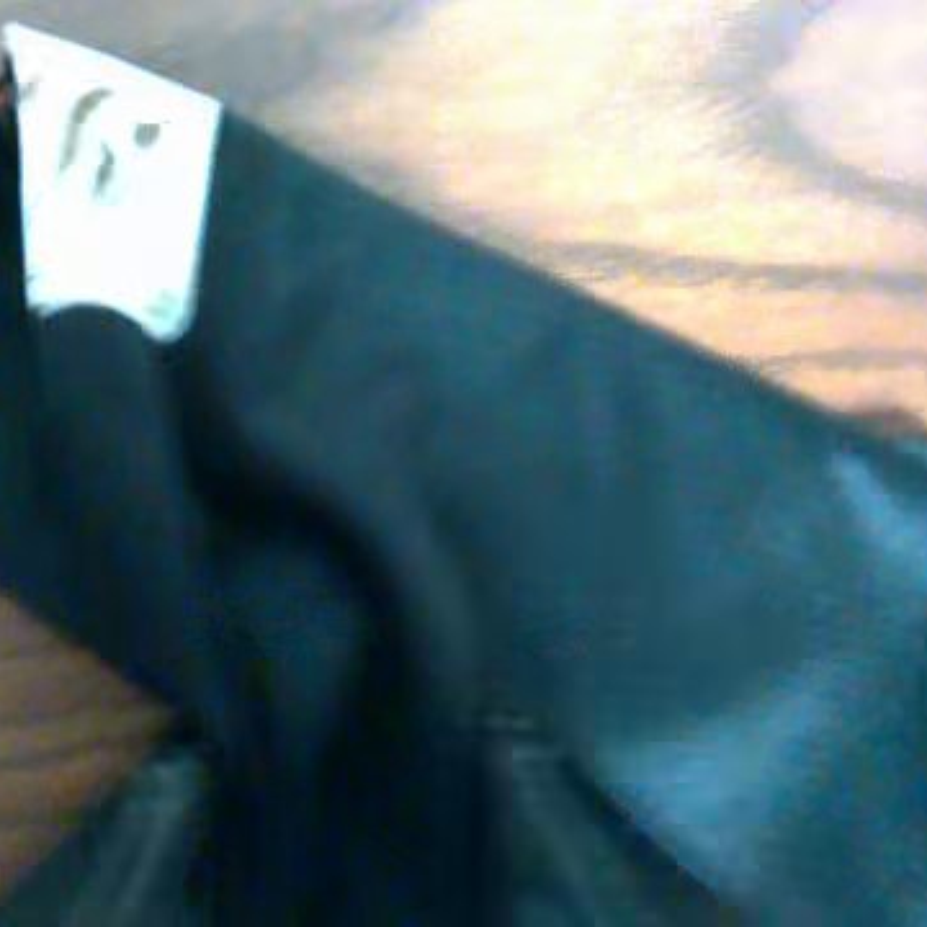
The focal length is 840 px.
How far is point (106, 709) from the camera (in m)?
0.095
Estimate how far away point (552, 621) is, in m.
0.113
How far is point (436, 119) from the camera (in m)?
0.128
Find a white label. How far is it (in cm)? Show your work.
Position in the image: (112, 191)
Edge pixels: (22, 173), (208, 199)
Apparent size = sqrt((208 - 22)**2 + (199 - 173)**2) = 188 px
Physical size ~ 2.3 cm
Distance = focal length * physical size / apparent size = 840 * 2.3 / 188 = 10.3 cm
